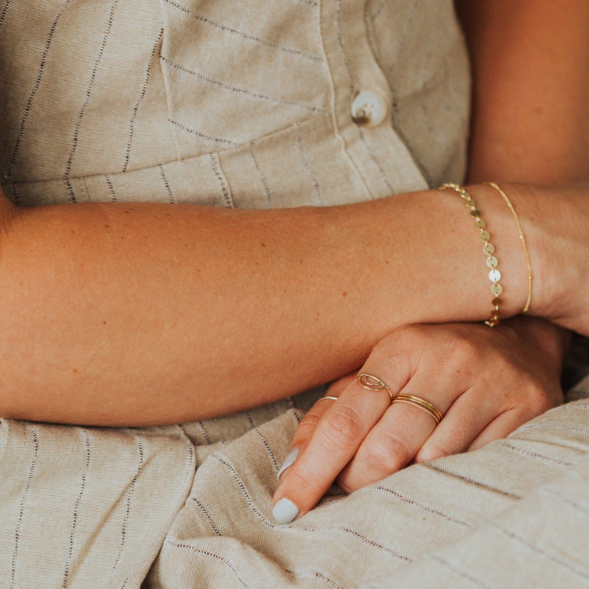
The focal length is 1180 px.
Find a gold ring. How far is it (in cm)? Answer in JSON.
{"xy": [420, 405], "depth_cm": 44.9}
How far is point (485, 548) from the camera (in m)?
0.370
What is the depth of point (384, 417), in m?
0.446
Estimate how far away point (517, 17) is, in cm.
65.6
